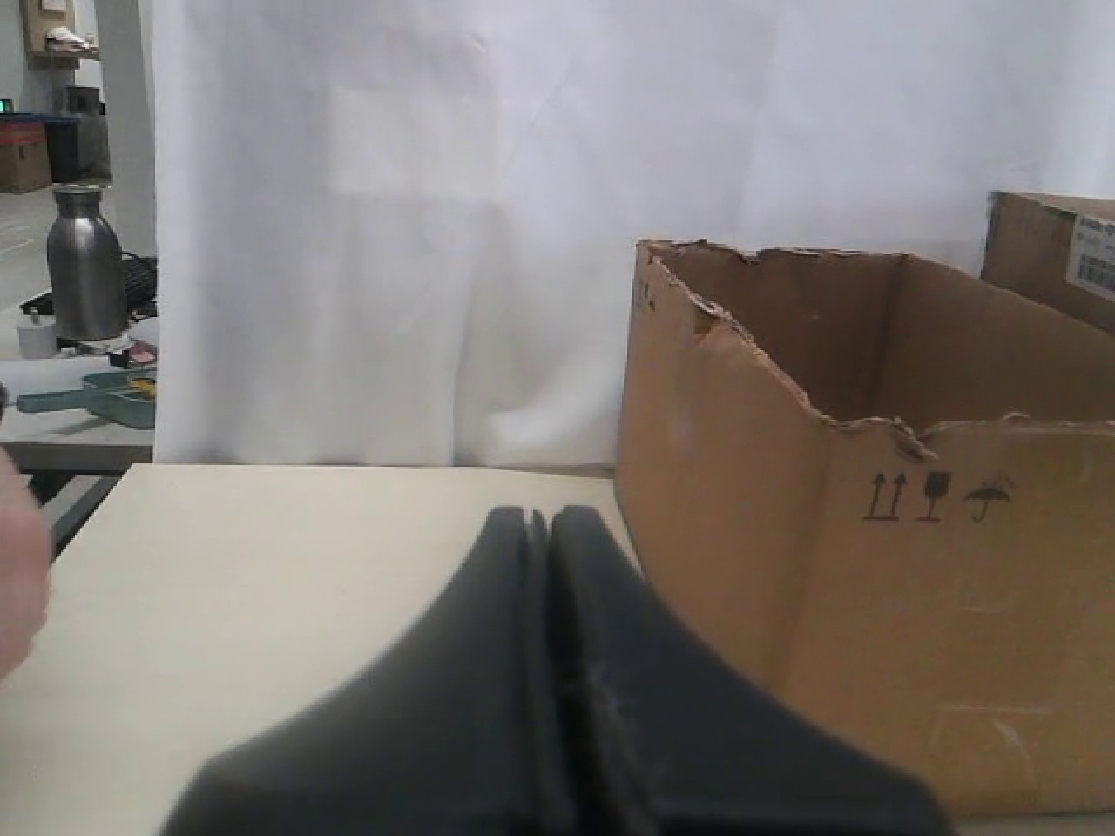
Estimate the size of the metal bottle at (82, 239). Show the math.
Real span ≈ 16.7 cm
Edge pixels: (78, 185), (91, 338)
Span in pixels = √((91 − 78)² + (338 − 185)²) = 154 px
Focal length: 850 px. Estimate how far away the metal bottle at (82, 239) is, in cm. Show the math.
Distance = focal length × real span ÷ span in pixels = 850 × 16.7 ÷ 154 = 92.2 cm
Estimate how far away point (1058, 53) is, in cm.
60.4
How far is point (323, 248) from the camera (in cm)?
60.9
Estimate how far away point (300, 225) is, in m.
0.604
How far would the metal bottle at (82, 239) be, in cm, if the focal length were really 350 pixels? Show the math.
Distance = focal length × real span ÷ span in pixels = 350 × 16.7 ÷ 154 = 38.0 cm
